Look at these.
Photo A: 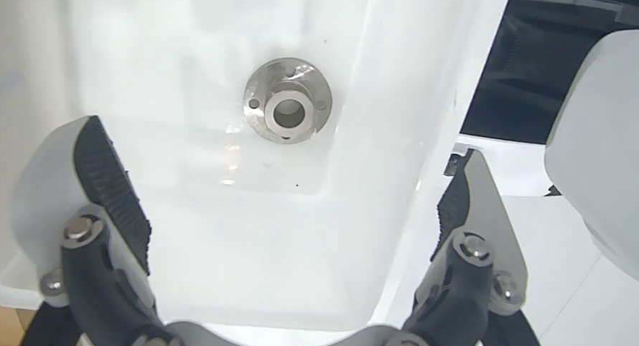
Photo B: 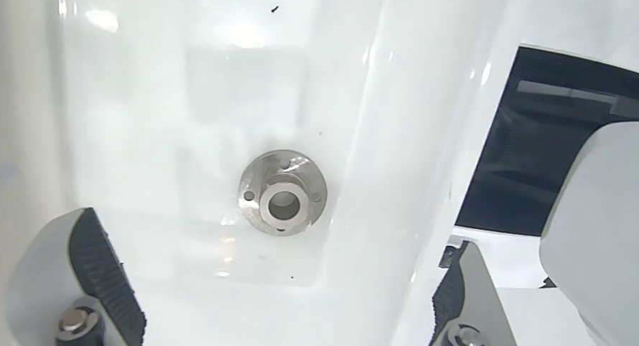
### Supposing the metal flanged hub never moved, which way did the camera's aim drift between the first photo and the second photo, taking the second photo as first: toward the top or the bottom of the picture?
the bottom

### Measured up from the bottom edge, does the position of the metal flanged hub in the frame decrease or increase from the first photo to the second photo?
decrease

